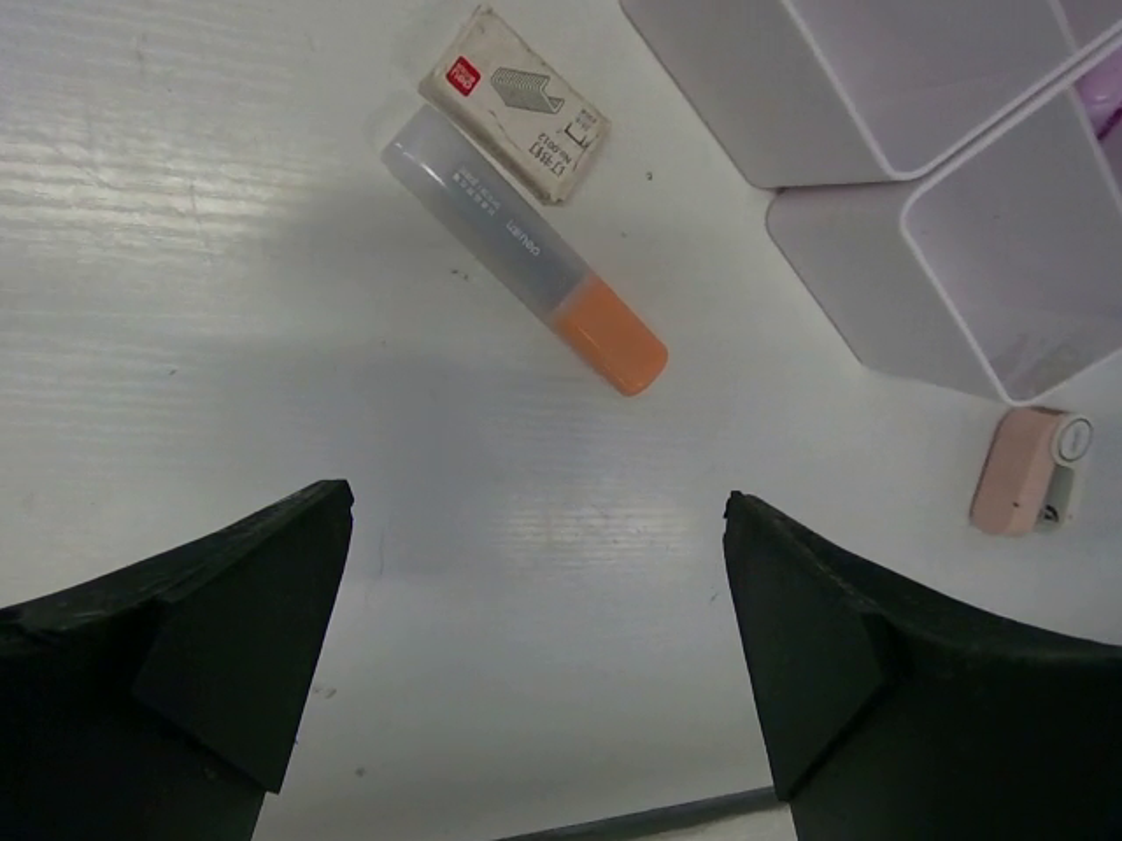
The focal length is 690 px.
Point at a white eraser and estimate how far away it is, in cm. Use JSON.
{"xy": [509, 100], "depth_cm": 20.9}
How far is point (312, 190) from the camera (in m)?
0.210
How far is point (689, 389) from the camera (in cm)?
27.2
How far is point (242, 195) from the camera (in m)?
0.204
